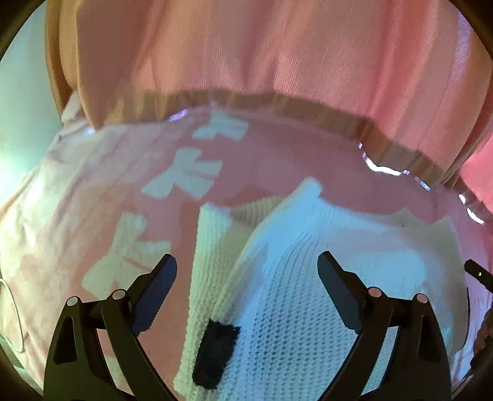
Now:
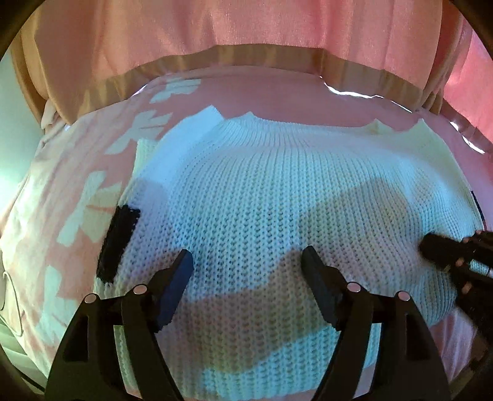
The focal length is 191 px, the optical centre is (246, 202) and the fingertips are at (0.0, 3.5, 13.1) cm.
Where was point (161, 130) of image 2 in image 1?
[212, 184]
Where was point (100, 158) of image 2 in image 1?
[136, 196]
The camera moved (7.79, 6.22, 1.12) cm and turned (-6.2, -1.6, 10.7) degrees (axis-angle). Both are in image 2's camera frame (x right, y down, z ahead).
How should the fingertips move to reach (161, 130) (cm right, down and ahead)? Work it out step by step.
Same point in image 1: (212, 184)
Lens distortion: too large to triangulate
Estimated depth ≈ 24.7 cm
Right of the camera ≈ -12.5 cm
Down from the camera ≈ -10.6 cm
From the fingertips = (right, down, depth) - fingertips = (-12.5, -10.6, 24.7) - (0.0, 3.5, 13.1) = (-12.5, -14.1, 11.6) cm
If I closed now, would that point be between the fingertips? no
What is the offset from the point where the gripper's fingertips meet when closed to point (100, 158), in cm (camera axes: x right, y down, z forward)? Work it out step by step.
Same point in image 1: (136, 196)
Lens distortion: too large to triangulate
Estimated depth ≈ 22.4 cm
Right of the camera ≈ -22.5 cm
Down from the camera ≈ -6.7 cm
From the fingertips = (right, down, depth) - fingertips = (-22.5, -6.7, 22.4) - (0.0, 3.5, 13.1) = (-22.5, -10.2, 9.3) cm
If I closed now, would that point be between the fingertips? no
